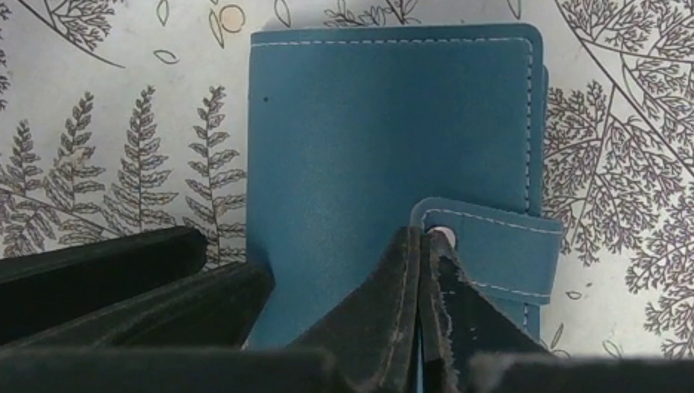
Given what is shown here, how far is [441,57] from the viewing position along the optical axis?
0.500ft

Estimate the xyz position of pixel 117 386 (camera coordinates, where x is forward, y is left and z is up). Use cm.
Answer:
(3.5, 1.2, -1.0)

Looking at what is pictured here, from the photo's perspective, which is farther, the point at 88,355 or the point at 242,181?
the point at 242,181

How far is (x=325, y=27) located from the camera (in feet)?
0.570

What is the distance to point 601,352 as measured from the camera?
17.5cm

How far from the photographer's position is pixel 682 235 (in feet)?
0.545

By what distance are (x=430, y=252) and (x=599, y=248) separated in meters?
0.069

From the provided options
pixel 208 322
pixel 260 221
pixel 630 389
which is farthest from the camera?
pixel 260 221

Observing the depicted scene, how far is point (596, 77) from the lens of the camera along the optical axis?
0.164 meters

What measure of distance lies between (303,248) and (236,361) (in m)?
0.134

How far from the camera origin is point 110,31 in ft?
0.603

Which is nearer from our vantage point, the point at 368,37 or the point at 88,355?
the point at 88,355

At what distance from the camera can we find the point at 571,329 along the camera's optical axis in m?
0.175

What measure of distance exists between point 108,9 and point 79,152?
0.041 metres

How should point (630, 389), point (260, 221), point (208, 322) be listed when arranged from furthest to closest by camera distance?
point (260, 221) > point (208, 322) > point (630, 389)

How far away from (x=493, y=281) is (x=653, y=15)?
0.082 metres

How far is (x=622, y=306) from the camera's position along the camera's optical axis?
17.2 centimetres

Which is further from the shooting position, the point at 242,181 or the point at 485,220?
the point at 242,181

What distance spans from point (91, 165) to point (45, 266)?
0.045m

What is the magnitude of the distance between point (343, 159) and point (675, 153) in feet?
0.293

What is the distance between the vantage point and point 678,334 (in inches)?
6.71

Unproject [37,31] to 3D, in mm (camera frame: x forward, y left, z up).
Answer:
(187, 85, 46)

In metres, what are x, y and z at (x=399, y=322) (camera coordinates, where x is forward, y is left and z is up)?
(0.091, -0.008, -0.018)
